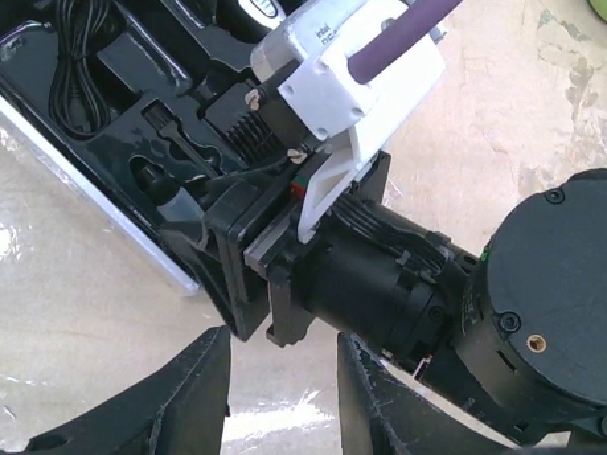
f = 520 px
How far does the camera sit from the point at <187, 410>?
Around 9.0 cm.
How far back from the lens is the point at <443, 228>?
Roughly 44.6 cm.
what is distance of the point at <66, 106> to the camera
Somewhere near 31.4 cm.
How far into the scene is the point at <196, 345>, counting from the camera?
Its depth is about 12.5 cm.
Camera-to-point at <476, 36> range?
The point at <476, 36> sits about 48.9 cm away.
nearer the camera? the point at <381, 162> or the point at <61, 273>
The point at <381, 162> is nearer.
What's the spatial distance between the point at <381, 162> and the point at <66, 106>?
Best guess: 20.5 cm.
